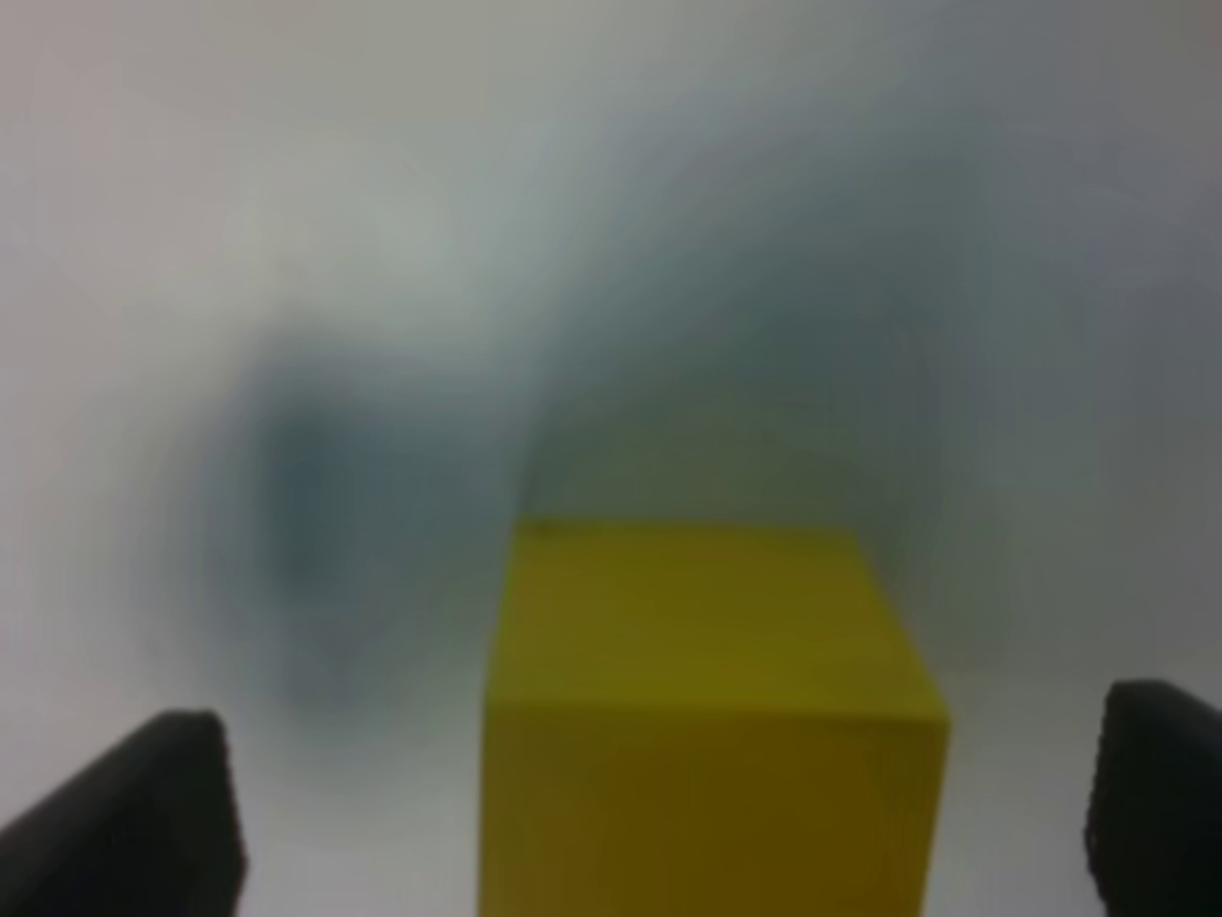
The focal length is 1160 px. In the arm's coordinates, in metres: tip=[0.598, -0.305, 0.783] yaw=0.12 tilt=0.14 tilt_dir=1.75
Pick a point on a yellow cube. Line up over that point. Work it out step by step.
Yellow cube: at (709, 726)
Spot straight below the gripper: (639, 749)
Offset right in the picture ≈ 0.005 m
Offset up in the picture ≈ 0.013 m
Picture right, in the arm's axes = (cos(yaw), sin(yaw)) = (cos(0.12), sin(0.12)) = (0.993, 0.120)
Picture up, in the arm's axes = (-sin(yaw), cos(yaw)) = (-0.120, 0.993)
Move = offset right * picture right + offset up * picture up = 0.005 * (0.993, 0.120) + 0.013 * (-0.120, 0.993) = (0.003, 0.014) m
Goal = tip + move = (0.598, -0.305) + (0.003, 0.014) = (0.601, -0.291) m
Distance to move = sqrt(0.003^2 + 0.014^2) = 0.014 m
Lined up before the move (within 0.02 m)? 0.014 < 0.02, so yes
